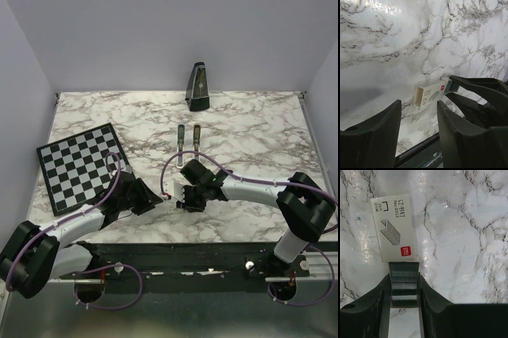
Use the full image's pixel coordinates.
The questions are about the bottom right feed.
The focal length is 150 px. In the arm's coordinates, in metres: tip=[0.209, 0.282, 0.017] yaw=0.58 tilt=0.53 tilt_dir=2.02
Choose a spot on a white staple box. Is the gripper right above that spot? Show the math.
White staple box: pixel (393, 228)
Spot straight below the gripper: (404, 278)
Offset right in the image ≈ -0.008 m
Offset up in the image ≈ 0.053 m
Image right, in the arm's axes = (cos(yaw), sin(yaw)) = (cos(0.58), sin(0.58)) = (0.836, 0.548)
Image up, in the arm's axes = (-sin(yaw), cos(yaw)) = (-0.548, 0.836)
Move = offset right × image right + offset up × image up = -0.008 × (0.836, 0.548) + 0.053 × (-0.548, 0.836) = (-0.036, 0.040) m
Goal = tip + move = (0.209, 0.282) + (-0.036, 0.040) = (0.173, 0.322) m
Length of the move = √((-0.036)² + 0.040²) = 0.054 m
Lined up (within 0.02 m)? 0.054 ≥ 0.02, so no
